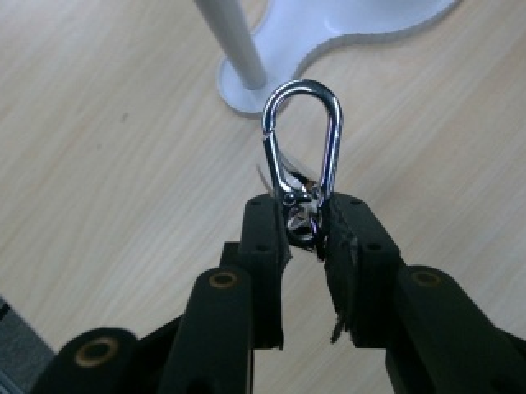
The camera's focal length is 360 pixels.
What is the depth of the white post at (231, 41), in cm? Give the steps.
True size ~ 1.8 cm
Opposite edges: (222, 47), (249, 31)
Apparent size = sqrt((249 - 222)**2 + (47 - 31)**2) = 31 px
Distance = focal length * true size / apparent size = 360 * 1.8 / 31 = 20.9 cm
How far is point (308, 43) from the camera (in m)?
0.270
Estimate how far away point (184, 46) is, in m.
0.296
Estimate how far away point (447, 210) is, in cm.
26.5
